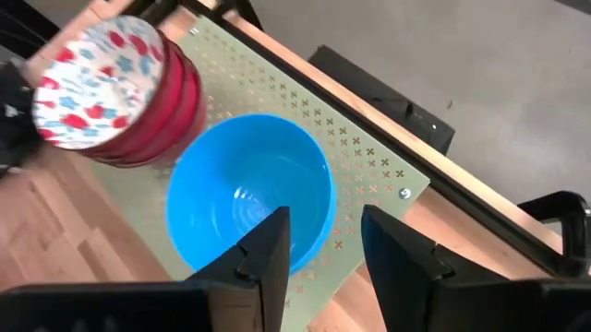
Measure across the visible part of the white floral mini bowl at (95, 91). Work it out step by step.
True size: about 11.9 cm
Edge pixels: (52, 143), (148, 23)
Size in pixels = sqrt((148 - 52)^2 + (143 - 23)^2) = 154 px
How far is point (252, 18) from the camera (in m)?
0.538
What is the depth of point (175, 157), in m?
0.271
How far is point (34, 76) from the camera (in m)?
0.579
